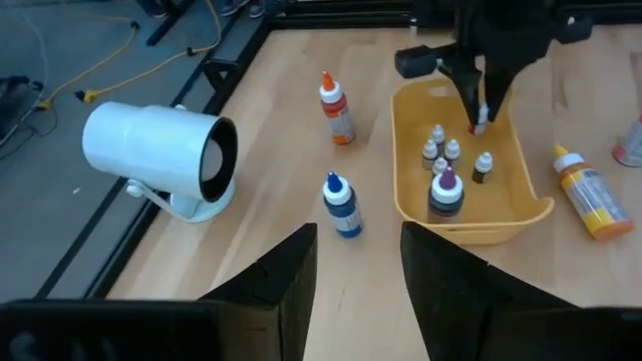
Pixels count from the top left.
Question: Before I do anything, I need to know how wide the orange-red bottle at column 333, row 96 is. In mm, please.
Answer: about 33 millimetres

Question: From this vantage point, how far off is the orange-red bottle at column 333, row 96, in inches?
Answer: about 16.5 inches

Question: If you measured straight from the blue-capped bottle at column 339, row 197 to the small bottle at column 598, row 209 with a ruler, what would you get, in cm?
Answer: about 26.5 centimetres

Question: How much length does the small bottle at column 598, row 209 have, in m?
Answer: about 0.116 metres

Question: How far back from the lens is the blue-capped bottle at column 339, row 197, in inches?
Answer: about 13.0 inches

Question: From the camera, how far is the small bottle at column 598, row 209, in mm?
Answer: about 328 millimetres

